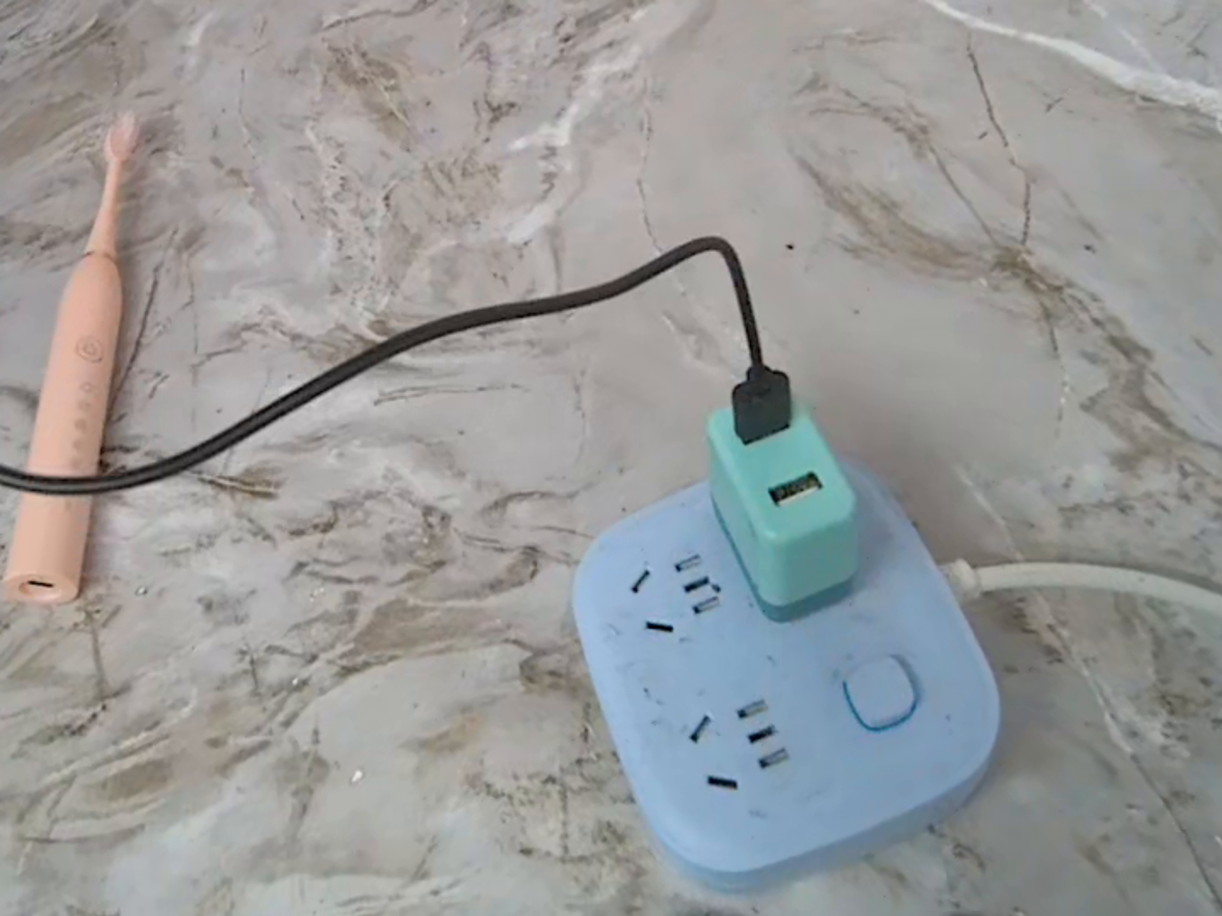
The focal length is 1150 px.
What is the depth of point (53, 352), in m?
0.431
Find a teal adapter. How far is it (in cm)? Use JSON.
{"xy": [786, 519], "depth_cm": 27.5}
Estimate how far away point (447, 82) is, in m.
0.499
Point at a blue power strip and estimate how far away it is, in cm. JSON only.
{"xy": [806, 733], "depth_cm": 29.1}
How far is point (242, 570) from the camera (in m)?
0.387
